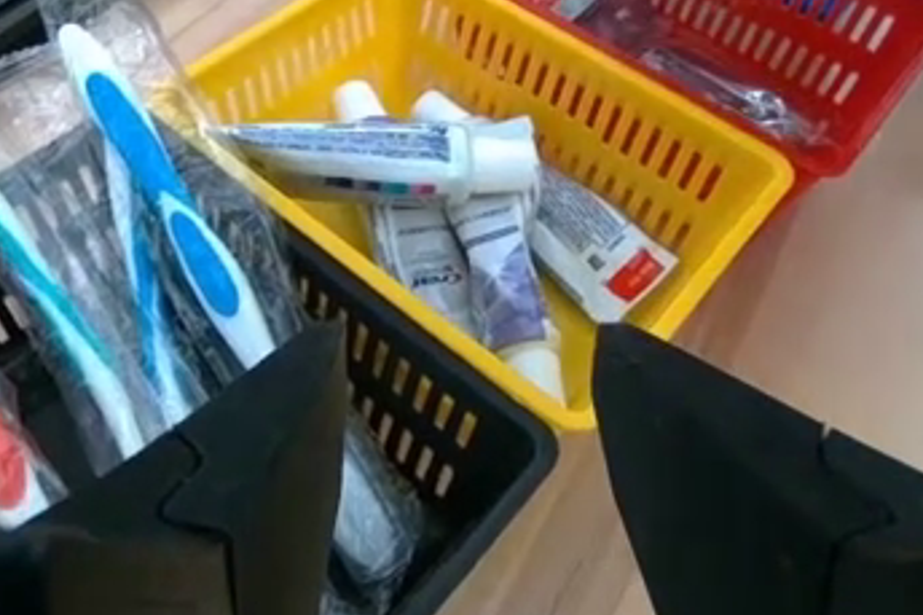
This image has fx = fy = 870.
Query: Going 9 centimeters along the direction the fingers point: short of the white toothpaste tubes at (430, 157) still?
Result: yes
